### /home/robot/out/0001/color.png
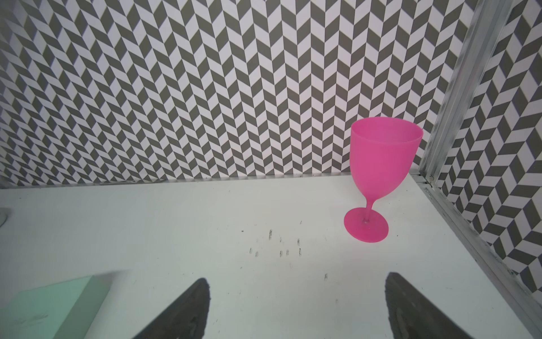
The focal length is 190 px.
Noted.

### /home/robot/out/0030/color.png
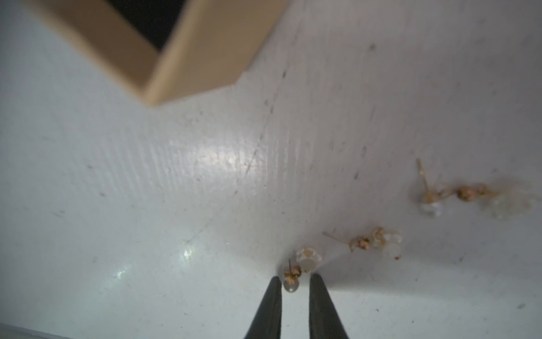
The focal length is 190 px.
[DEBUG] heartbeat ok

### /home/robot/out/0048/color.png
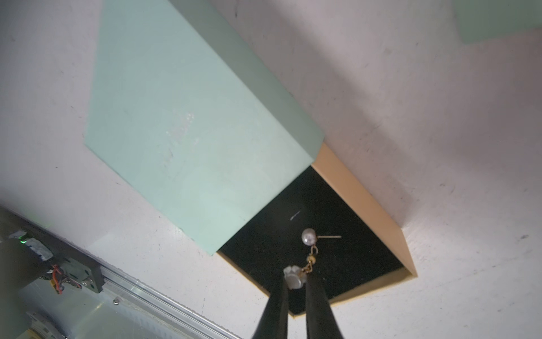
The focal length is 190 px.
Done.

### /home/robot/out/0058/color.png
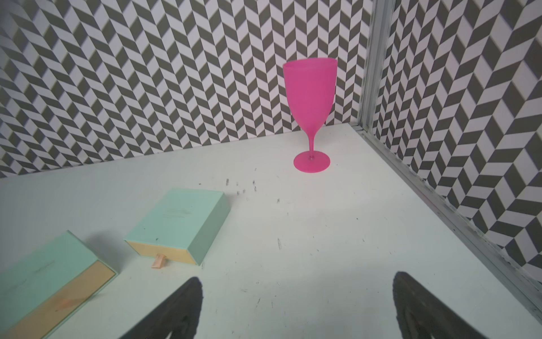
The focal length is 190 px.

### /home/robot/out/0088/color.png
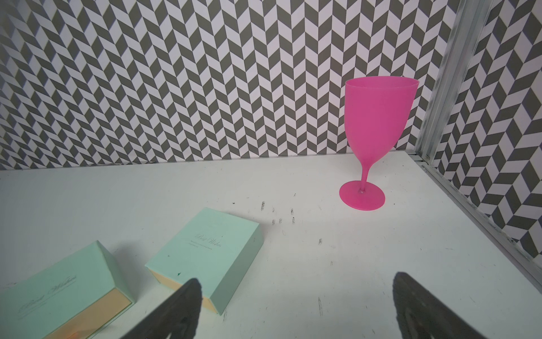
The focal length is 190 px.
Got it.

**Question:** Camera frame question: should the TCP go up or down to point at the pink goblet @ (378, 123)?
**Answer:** Up

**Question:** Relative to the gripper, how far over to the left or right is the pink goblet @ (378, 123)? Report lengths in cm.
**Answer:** Right: 12.0 cm

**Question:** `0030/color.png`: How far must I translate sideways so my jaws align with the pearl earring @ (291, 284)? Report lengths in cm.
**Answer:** Right: 0.2 cm

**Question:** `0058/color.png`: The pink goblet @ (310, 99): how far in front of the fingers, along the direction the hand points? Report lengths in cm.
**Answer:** About 25.1 cm

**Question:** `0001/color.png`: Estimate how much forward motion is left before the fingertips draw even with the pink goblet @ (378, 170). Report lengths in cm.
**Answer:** About 15.4 cm

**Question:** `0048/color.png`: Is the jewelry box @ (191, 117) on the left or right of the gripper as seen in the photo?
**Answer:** Left

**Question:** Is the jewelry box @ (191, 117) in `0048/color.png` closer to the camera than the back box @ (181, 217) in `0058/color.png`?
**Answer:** Yes

